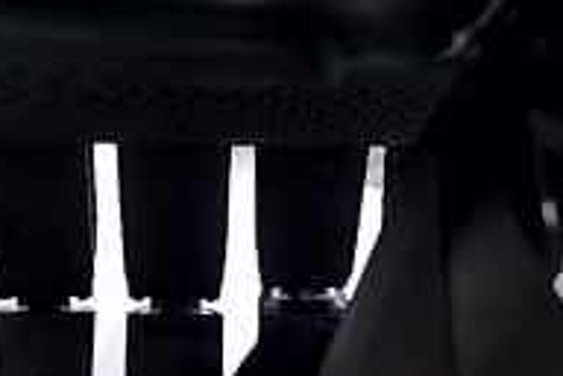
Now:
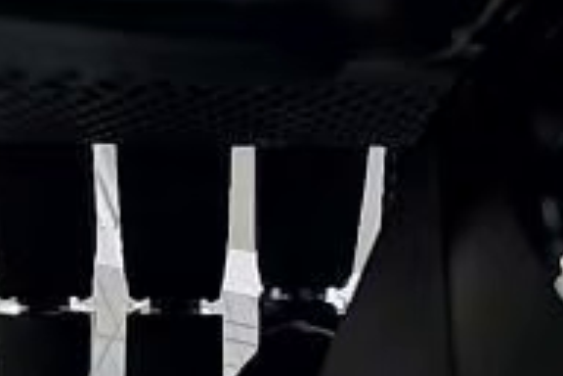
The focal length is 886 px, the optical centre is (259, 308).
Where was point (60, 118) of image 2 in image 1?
on the gripper
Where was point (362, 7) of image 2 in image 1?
on the gripper
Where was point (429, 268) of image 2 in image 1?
on the gripper
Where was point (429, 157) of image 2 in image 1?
on the gripper
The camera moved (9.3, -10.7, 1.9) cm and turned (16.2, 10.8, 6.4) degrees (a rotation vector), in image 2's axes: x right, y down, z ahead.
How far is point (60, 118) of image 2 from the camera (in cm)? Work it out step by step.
Match in image 1: it moves with the camera, so can't triangulate
Depth by eye: about 9.1 cm
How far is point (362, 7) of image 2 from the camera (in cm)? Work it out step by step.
Match in image 1: it moves with the camera, so can't triangulate
Depth by eye: about 6.3 cm
